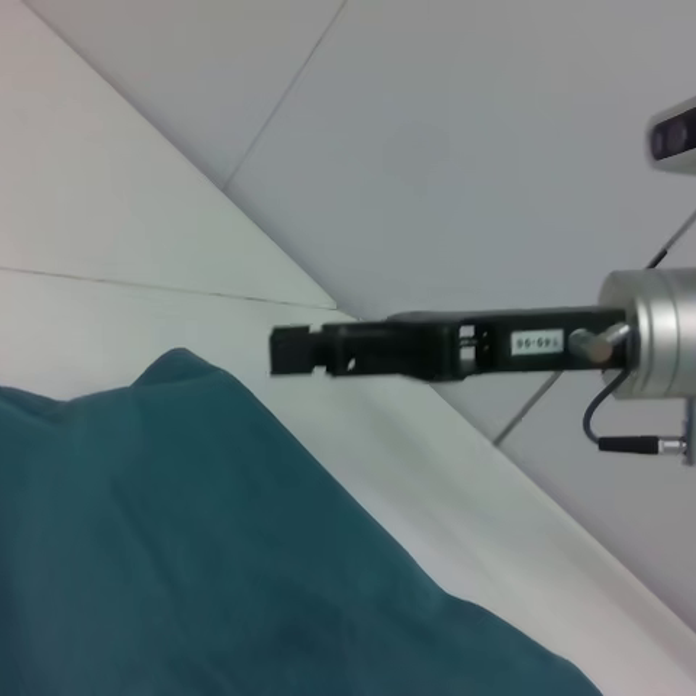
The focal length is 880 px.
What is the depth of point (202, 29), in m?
0.936
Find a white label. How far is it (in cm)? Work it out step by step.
Location: (527, 341)
Edge pixels: (512, 344), (562, 341)
Size in the image = sqrt((562 - 512)**2 + (344 - 341)**2) = 50 px
Physical size ~ 2.2 cm
Distance = focal length * physical size / size in the image = 880 * 2.2 / 50 = 38.7 cm
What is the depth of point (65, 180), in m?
0.650
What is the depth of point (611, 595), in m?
0.648
